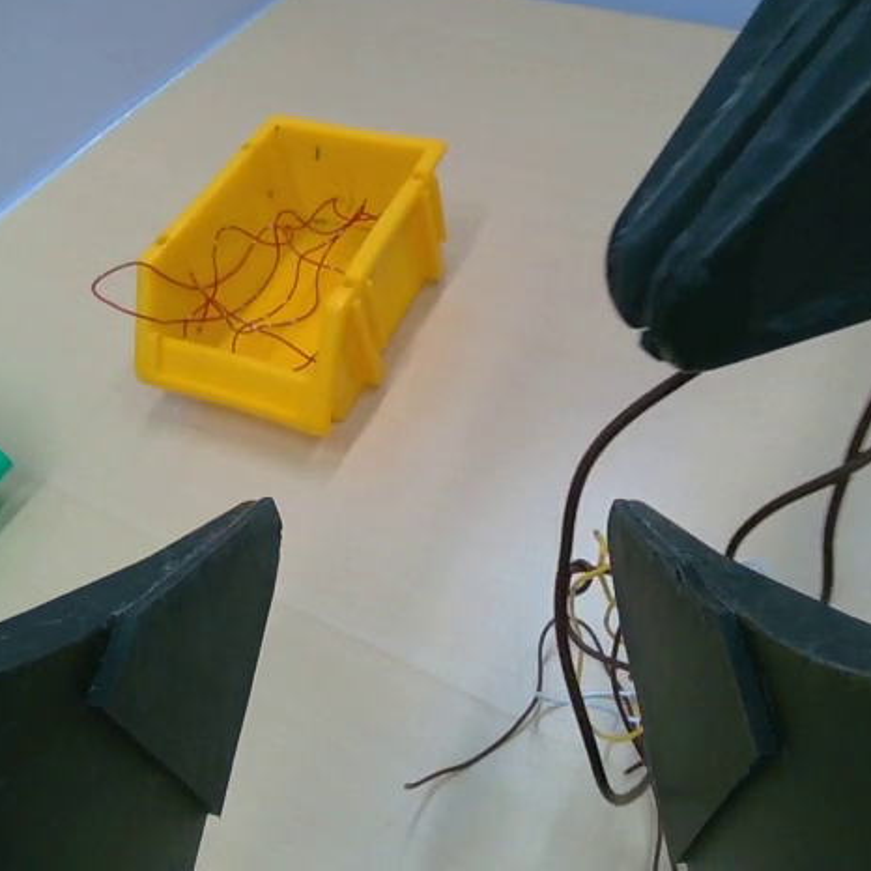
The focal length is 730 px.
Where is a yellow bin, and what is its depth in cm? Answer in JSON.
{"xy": [281, 283], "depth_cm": 46.6}
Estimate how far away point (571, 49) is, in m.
0.623
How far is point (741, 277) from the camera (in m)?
0.066
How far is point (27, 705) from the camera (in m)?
0.067
